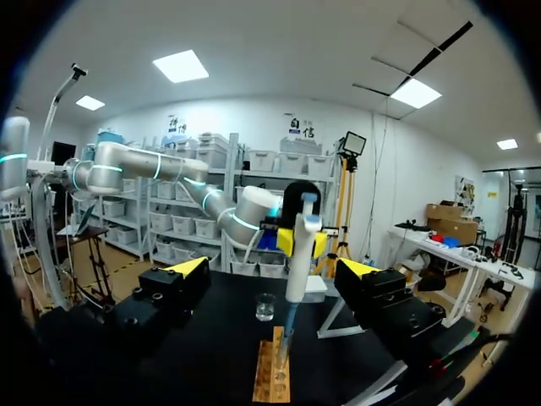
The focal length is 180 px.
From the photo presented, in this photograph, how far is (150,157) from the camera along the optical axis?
20.45 inches

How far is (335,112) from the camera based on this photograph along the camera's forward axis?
94.78 inches

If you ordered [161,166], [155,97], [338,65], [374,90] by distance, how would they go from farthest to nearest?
[155,97]
[374,90]
[338,65]
[161,166]

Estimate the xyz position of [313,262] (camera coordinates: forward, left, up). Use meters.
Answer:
(2.306, -0.536, -0.891)

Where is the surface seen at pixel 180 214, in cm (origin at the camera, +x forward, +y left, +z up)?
(238.0, 138.9, -24.5)

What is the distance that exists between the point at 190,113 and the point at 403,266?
3.826 metres

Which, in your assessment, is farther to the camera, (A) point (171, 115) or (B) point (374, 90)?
(A) point (171, 115)

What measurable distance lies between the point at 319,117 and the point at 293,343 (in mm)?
2665

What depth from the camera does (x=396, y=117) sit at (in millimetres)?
2325

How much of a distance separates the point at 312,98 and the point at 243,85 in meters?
1.056

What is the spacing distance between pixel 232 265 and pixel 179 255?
724mm

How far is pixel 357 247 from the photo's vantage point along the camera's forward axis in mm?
2445

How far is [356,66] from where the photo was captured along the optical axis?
1.423 m

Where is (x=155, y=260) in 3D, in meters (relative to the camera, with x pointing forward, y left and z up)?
(2.099, 1.768, -0.923)

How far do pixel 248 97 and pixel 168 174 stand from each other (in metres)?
2.344

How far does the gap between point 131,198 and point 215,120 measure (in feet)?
5.682

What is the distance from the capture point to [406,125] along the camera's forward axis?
2.379m

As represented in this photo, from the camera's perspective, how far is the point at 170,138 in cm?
245.7

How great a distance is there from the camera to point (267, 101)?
95.47 inches

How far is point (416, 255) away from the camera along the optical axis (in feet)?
7.537

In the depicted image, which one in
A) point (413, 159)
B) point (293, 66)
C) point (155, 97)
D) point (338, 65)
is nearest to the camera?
point (338, 65)

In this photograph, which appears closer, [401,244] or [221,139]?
[221,139]

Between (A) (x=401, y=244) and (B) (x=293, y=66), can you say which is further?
(A) (x=401, y=244)
